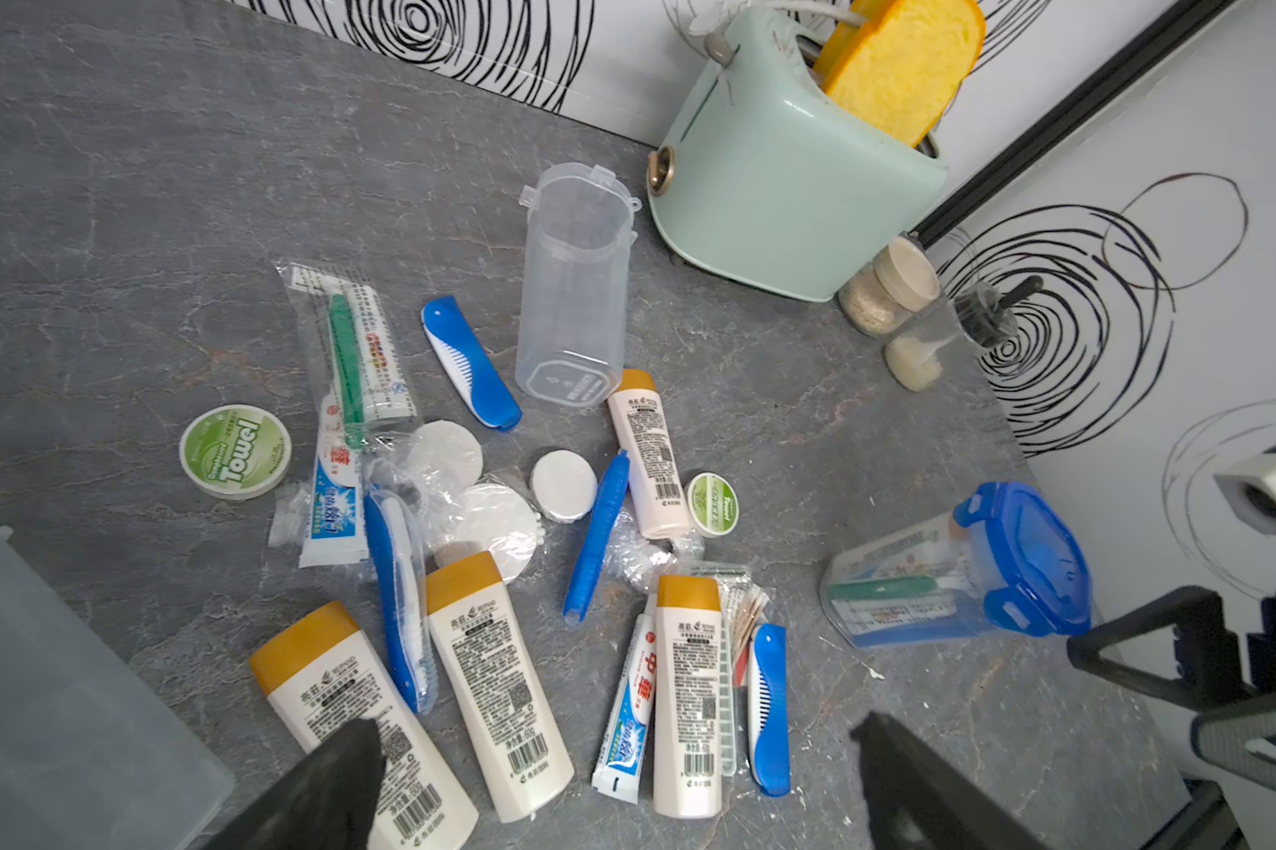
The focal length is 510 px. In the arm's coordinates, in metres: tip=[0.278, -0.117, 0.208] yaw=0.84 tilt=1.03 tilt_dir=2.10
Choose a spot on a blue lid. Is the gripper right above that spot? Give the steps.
Blue lid: at (1044, 601)
Going straight down, the gripper lands at: (430, 737)
Error right in the picture ≈ 0.288 m
Error up in the picture ≈ 0.061 m
Picture right, in the arm's axes = (cos(yaw), sin(yaw)) = (cos(0.84), sin(0.84)) = (0.667, 0.745)
Picture up, in the arm's axes = (-sin(yaw), cos(yaw)) = (-0.745, 0.667)
Move = error right × picture right + error up × picture up = 0.288 × (0.667, 0.745) + 0.061 × (-0.745, 0.667) = (0.147, 0.255) m
New position = tip + move = (0.278, -0.117) + (0.147, 0.255) = (0.425, 0.138) m
Distance to move = √(0.147² + 0.255²) = 0.294 m
Lined up (within 0.02 m)? 0.294 ≥ 0.02, so no
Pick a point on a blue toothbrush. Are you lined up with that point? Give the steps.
Blue toothbrush: at (466, 363)
Going straight down, the gripper lands at: (430, 737)
Error right in the picture ≈ -0.013 m, ignoring height (the point only appears right of the landing spot because of the viewpoint)
Error up in the picture ≈ 0.205 m
Picture right, in the arm's axes = (cos(yaw), sin(yaw)) = (cos(0.84), sin(0.84)) = (0.667, 0.745)
Picture up, in the arm's axes = (-sin(yaw), cos(yaw)) = (-0.745, 0.667)
Move = error right × picture right + error up × picture up = -0.013 × (0.667, 0.745) + 0.205 × (-0.745, 0.667) = (-0.161, 0.127) m
New position = tip + move = (0.278, -0.117) + (-0.161, 0.127) = (0.117, 0.010) m
Distance to move = √((-0.161)² + 0.127²) = 0.205 m
Lined up (within 0.02 m)? 0.205 ≥ 0.02, so no
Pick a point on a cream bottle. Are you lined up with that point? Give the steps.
Cream bottle: at (522, 753)
Going straight down, the gripper lands at: (430, 737)
Error right in the picture ≈ 0.039 m
Error up in the picture ≈ -0.006 m
Picture right, in the arm's axes = (cos(yaw), sin(yaw)) = (cos(0.84), sin(0.84)) = (0.667, 0.745)
Picture up, in the arm's axes = (-sin(yaw), cos(yaw)) = (-0.745, 0.667)
Move = error right × picture right + error up × picture up = 0.039 × (0.667, 0.745) + (-0.006) × (-0.745, 0.667) = (0.030, 0.025) m
New position = tip + move = (0.278, -0.117) + (0.030, 0.025) = (0.308, -0.092) m
Distance to move = √(0.030² + 0.025²) = 0.039 m
Lined up (within 0.02 m)? 0.039 ≥ 0.02, so no
